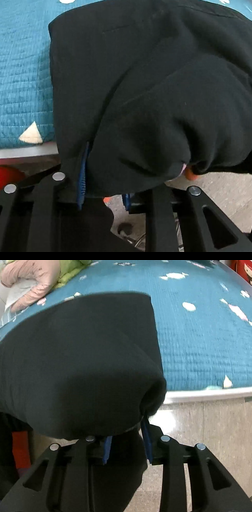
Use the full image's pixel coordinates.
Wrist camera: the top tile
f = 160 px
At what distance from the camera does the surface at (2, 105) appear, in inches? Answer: approximately 9 inches
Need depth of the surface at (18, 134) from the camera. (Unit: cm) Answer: approximately 22 centimetres
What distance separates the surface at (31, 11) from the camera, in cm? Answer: approximately 32 centimetres
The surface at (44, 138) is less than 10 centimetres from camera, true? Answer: no
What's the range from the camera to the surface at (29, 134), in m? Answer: approximately 0.22 metres
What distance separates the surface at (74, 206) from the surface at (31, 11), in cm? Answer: approximately 51 centimetres
